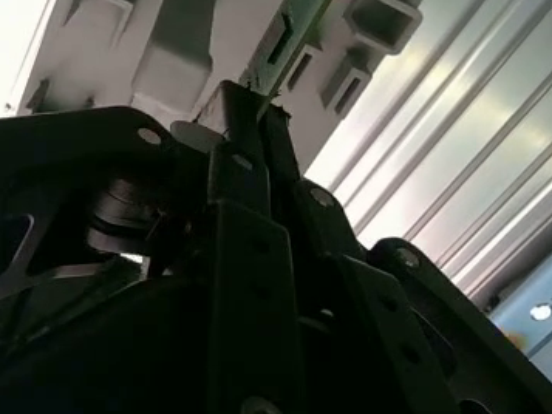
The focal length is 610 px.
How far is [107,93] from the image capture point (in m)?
0.411

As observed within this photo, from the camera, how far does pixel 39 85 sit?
1.325ft

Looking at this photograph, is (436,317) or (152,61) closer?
(436,317)

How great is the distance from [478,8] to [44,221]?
1.217 ft

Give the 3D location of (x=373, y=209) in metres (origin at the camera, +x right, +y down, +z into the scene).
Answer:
(0.075, 0.001, 0.493)

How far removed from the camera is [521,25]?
40.9 cm

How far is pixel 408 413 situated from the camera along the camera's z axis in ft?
0.251

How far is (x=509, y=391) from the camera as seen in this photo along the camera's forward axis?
10.4 cm

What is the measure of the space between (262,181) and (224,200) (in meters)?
0.019

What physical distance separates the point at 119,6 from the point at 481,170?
0.289 meters

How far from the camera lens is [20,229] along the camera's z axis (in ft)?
0.303

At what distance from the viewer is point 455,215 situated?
0.500 m

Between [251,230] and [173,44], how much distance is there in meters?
0.183

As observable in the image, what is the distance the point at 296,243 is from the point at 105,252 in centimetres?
3.5

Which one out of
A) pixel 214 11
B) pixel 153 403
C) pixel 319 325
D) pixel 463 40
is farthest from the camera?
pixel 463 40

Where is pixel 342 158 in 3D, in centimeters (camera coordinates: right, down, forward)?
(4.8, -3.7, 46.3)

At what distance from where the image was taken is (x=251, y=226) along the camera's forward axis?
0.317 ft

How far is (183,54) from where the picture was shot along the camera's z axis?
0.841 feet

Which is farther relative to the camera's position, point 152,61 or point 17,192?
point 152,61

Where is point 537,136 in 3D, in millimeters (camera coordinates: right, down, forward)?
(187, -52, 460)

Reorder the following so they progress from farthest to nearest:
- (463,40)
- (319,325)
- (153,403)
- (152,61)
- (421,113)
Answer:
(421,113) > (463,40) > (152,61) > (319,325) > (153,403)

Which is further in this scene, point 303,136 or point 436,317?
point 303,136

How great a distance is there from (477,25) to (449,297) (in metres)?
0.333
